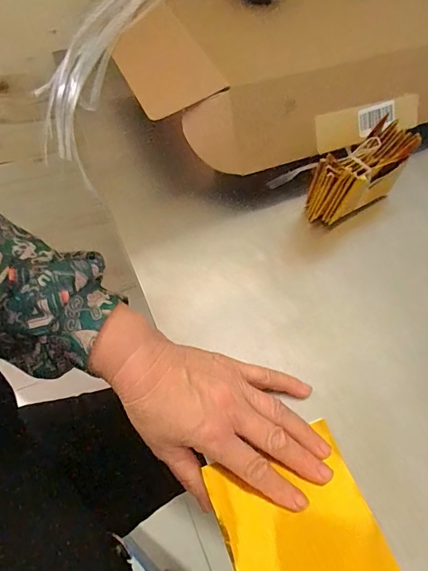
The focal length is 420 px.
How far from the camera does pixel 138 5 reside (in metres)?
0.487

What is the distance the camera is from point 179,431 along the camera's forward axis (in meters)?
0.305

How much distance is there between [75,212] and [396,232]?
60.5 cm

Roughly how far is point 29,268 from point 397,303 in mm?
340

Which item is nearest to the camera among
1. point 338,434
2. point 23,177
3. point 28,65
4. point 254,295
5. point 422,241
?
point 338,434

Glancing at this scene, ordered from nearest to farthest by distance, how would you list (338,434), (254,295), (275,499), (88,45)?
1. (275,499)
2. (338,434)
3. (254,295)
4. (88,45)

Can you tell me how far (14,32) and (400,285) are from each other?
0.549 meters

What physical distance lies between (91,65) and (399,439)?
51.2 centimetres

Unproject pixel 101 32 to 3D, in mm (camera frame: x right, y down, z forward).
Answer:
(-132, -295, 495)

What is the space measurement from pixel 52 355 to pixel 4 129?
46.2cm

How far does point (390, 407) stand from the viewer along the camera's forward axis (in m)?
0.362

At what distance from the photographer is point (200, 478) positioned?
320 millimetres

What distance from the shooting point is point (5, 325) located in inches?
12.22

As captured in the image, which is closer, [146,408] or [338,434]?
[146,408]

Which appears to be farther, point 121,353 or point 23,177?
point 23,177

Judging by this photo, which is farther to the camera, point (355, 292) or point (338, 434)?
point (355, 292)

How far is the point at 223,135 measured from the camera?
414mm

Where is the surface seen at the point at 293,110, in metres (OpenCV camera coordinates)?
(0.079, -0.175, 0.419)

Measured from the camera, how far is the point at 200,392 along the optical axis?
1.020 feet

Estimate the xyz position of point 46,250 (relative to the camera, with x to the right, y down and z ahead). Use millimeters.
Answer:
(-130, -27, 332)

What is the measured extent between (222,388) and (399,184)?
0.329 meters

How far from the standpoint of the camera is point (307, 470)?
12.42 inches

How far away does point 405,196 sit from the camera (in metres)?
0.477
